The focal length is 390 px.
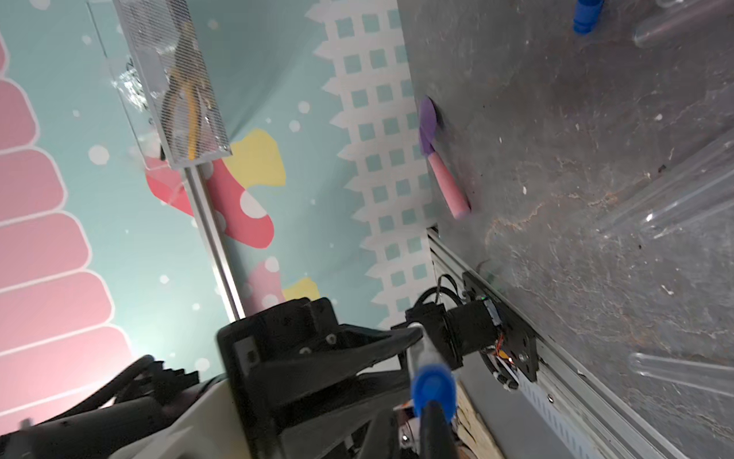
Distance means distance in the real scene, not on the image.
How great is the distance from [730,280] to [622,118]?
10.7cm

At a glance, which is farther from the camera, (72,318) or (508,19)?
(72,318)

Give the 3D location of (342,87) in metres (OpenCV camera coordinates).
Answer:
(-0.042, -0.256, 0.742)

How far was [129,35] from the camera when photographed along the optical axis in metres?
0.553

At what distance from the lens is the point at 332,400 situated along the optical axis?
197mm

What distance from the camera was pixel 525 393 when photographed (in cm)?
50.7

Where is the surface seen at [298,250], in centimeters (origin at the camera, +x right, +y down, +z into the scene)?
(-13.3, 3.7, 80.1)

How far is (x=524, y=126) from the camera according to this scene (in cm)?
35.1

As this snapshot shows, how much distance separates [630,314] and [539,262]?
11.9 cm

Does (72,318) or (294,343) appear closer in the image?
(294,343)

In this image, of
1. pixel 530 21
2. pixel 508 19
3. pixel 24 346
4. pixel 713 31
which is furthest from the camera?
pixel 24 346

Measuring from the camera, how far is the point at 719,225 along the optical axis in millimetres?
188

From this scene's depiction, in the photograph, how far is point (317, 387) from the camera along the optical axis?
0.192 meters

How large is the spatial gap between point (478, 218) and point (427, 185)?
0.977 ft

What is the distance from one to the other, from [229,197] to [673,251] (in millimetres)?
701

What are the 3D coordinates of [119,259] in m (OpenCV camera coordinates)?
(-0.445, 0.049, 0.757)

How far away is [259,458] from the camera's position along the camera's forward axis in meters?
0.203

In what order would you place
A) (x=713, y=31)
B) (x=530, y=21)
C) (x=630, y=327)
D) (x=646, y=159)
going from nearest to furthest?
(x=713, y=31)
(x=646, y=159)
(x=630, y=327)
(x=530, y=21)

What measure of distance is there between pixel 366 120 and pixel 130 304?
0.551m

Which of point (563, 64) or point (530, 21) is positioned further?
point (530, 21)

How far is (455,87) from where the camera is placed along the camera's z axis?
489mm

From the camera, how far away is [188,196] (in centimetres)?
72.5

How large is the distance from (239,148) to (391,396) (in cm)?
64.4
